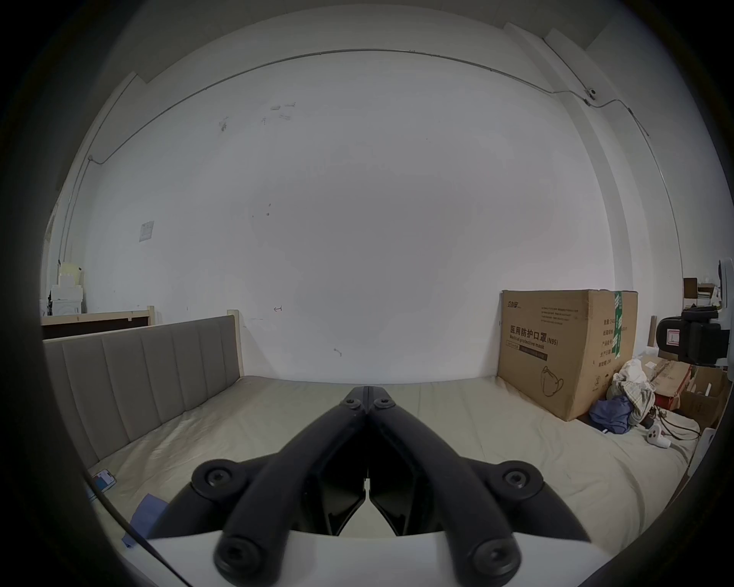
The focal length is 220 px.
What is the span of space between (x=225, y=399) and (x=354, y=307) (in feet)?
2.591

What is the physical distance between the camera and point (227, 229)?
1.130 metres

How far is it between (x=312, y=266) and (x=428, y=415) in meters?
0.903

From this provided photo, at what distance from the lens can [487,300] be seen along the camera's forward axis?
3.633ft

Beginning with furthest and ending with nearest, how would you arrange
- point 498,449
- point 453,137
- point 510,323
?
point 453,137 → point 510,323 → point 498,449

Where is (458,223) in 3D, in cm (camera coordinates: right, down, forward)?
(50.8, -39.6, 110.6)

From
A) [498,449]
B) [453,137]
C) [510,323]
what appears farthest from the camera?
[453,137]

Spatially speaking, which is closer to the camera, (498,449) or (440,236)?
(498,449)

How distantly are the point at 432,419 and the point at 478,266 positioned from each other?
2.729 ft

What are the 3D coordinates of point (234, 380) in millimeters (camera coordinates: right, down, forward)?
(-734, 479, 994)

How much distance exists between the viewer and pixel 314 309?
1.124m

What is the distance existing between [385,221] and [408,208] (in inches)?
5.93

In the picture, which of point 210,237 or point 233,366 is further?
point 210,237

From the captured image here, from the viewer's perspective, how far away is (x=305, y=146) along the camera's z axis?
44.19 inches

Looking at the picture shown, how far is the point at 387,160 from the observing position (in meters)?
1.112

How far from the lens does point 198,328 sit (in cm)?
76.3

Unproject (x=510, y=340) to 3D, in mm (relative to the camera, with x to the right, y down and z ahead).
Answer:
(773, 252, 995)

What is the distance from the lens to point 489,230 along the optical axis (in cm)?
110.1

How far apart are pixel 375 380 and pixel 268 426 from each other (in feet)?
2.065

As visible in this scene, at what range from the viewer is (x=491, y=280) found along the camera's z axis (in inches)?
43.53

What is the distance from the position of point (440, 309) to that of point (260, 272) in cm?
101.3

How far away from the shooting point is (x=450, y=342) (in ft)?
3.649

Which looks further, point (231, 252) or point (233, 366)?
point (231, 252)
